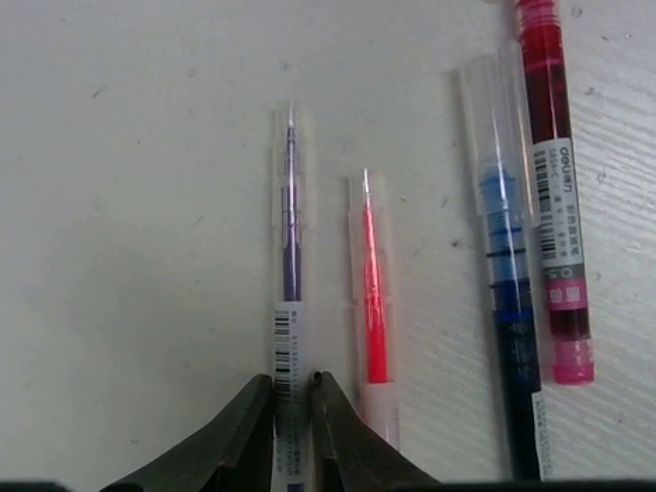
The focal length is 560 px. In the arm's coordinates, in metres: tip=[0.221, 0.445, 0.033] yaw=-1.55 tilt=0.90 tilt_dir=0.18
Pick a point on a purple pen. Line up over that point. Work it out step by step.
Purple pen: pixel (290, 240)
Spot straight below the gripper: (294, 384)
Gap right in the picture ≈ 0.000 m
Gap up in the picture ≈ 0.038 m
Picture right, in the arm's axes = (cos(yaw), sin(yaw)) = (cos(-1.55), sin(-1.55)) = (0.021, -1.000)
Picture up, in the arm's axes = (-sin(yaw), cos(yaw)) = (1.000, 0.021)
Move = gap right · picture right + gap up · picture up = 0.000 · (0.021, -1.000) + 0.038 · (1.000, 0.021) = (0.038, 0.001) m
New position = tip + move = (0.221, 0.445) + (0.038, 0.001) = (0.259, 0.446) m
Length of the move = √(0.038² + 0.001²) = 0.038 m
Lined up to begin with (within 0.02 m)? 0.038 ≥ 0.02, so no
